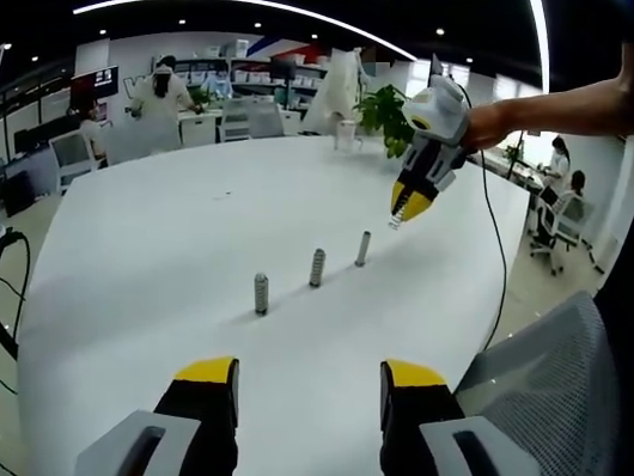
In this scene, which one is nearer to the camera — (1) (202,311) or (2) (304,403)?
(2) (304,403)

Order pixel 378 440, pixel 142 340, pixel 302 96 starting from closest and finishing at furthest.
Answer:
1. pixel 378 440
2. pixel 142 340
3. pixel 302 96

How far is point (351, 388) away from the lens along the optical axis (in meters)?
0.221

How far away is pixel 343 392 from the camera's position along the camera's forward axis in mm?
216

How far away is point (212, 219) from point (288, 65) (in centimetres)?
407.5

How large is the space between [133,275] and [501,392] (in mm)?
516

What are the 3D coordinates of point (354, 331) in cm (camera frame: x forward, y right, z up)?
(28.5, 4.5, -11.2)

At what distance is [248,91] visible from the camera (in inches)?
187.96

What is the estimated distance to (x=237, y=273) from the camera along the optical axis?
34.9 centimetres

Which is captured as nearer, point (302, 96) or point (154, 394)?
point (154, 394)

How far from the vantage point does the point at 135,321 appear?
243 mm

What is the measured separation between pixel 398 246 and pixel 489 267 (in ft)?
0.699

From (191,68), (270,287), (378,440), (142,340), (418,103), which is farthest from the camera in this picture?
(191,68)

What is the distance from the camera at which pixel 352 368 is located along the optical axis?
241 mm

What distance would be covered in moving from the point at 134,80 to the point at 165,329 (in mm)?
5932

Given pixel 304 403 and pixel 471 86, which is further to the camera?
pixel 471 86

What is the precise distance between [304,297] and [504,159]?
14.214ft

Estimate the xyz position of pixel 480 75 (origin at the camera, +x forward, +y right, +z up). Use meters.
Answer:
(3.834, 3.579, 3.603)

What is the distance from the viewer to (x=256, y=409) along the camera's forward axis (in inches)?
7.47

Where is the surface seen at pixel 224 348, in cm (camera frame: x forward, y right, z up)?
(24.2, -10.0, -11.9)

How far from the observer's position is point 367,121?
88.8 cm

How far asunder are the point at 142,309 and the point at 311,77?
6.157m

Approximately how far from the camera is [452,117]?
0.815 ft
